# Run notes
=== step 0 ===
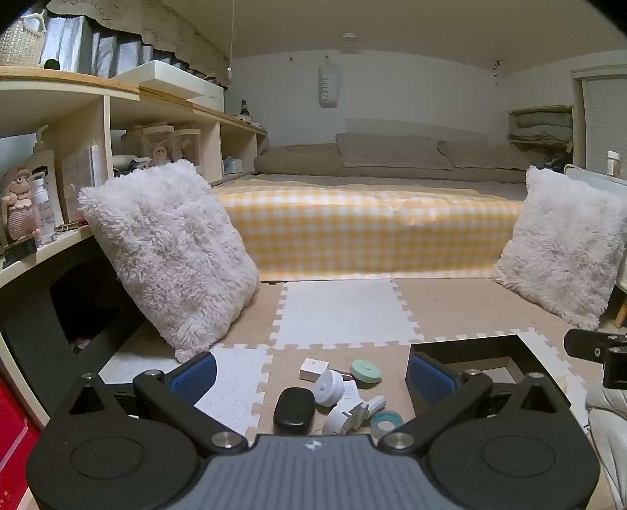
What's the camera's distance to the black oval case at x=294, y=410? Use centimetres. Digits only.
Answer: 35
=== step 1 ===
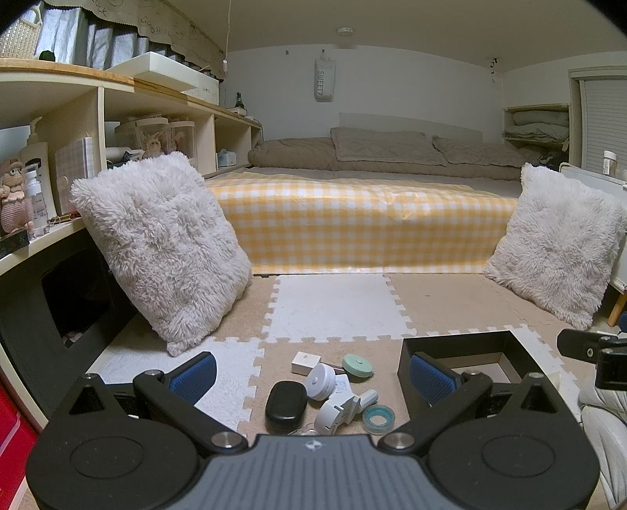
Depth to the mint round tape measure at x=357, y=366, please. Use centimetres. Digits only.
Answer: 43
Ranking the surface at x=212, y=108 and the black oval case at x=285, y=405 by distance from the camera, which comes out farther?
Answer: surface at x=212, y=108
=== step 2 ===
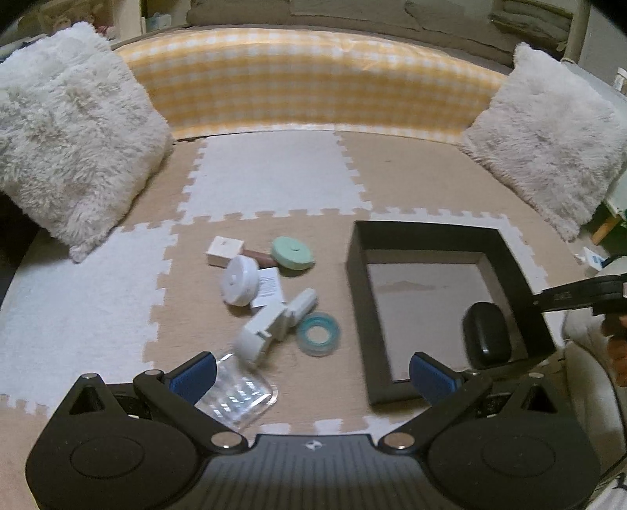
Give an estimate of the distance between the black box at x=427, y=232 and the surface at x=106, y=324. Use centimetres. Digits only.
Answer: 40
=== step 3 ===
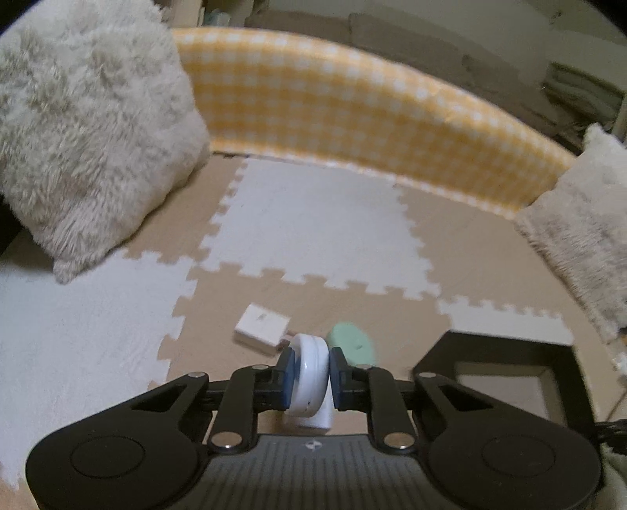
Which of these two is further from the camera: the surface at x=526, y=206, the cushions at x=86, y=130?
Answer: surface at x=526, y=206
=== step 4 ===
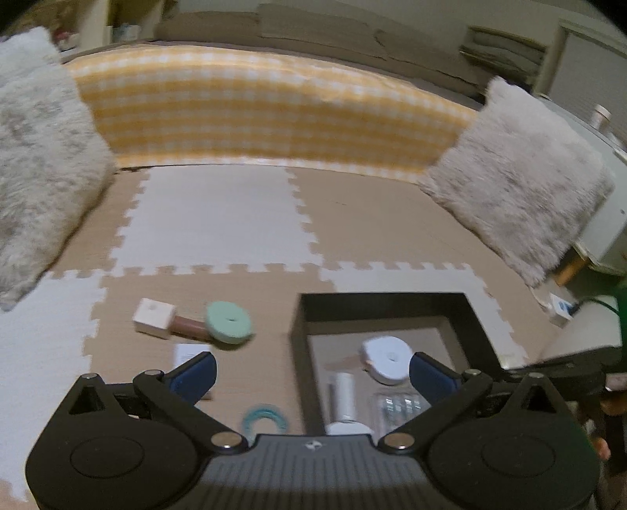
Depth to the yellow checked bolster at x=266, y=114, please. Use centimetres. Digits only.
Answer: 46
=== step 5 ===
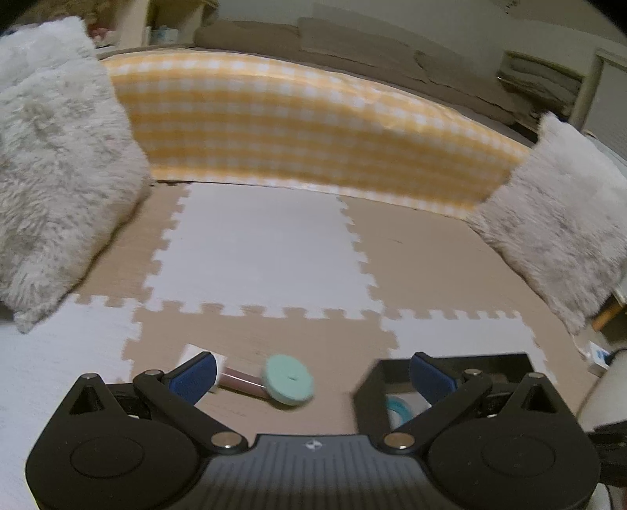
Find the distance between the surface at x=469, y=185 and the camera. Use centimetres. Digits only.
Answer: 55
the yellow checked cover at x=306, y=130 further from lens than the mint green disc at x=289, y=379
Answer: yes
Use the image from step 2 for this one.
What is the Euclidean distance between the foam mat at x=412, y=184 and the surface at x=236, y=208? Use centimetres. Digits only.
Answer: 31
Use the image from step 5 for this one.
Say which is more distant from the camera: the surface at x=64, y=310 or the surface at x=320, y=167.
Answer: surface at x=320, y=167
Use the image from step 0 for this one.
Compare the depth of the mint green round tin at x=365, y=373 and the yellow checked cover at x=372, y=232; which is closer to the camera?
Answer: mint green round tin
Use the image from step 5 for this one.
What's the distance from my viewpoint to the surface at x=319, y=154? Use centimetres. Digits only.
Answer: 48
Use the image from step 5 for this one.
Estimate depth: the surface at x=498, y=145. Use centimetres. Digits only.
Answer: 46
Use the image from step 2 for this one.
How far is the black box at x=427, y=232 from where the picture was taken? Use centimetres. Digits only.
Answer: 32
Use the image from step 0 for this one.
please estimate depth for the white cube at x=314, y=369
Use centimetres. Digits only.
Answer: 45
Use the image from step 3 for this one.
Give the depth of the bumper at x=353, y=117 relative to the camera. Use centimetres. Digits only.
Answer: 43
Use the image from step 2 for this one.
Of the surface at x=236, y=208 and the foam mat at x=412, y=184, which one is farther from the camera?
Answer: foam mat at x=412, y=184
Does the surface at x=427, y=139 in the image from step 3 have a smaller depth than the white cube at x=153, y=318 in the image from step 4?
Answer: no
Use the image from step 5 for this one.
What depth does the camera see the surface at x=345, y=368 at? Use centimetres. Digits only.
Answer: 30
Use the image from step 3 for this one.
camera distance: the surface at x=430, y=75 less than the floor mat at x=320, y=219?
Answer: no
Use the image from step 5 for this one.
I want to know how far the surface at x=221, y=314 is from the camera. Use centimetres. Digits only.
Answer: 31
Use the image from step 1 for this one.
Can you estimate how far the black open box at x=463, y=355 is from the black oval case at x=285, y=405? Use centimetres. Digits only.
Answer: 29
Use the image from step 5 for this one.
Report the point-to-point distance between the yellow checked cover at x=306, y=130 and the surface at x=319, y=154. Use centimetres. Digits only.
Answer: 6
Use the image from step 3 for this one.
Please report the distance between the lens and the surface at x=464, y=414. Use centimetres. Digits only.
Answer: 7
